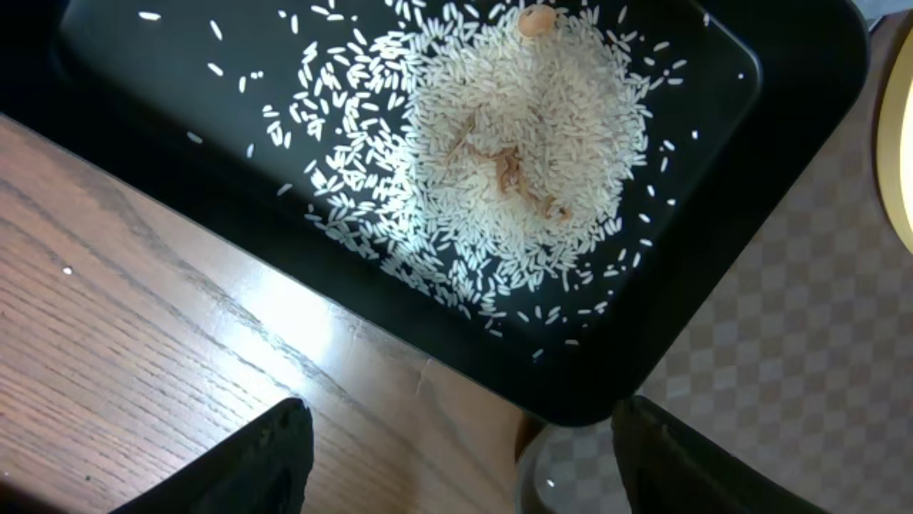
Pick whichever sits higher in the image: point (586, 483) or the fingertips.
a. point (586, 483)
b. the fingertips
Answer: b.
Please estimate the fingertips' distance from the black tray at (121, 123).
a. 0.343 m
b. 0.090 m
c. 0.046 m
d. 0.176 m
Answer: d.
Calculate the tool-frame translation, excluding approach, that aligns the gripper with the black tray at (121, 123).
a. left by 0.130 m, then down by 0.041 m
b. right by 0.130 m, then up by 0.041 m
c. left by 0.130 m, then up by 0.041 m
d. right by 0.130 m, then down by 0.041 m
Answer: c.
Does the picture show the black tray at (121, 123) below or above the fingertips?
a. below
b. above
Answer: b.
